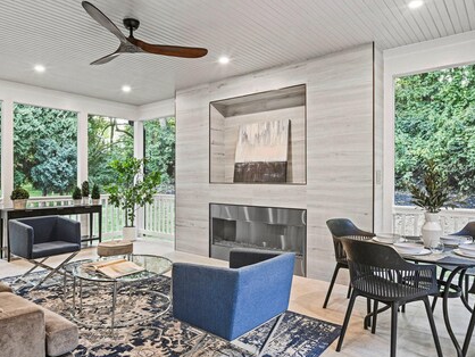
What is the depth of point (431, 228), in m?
2.695
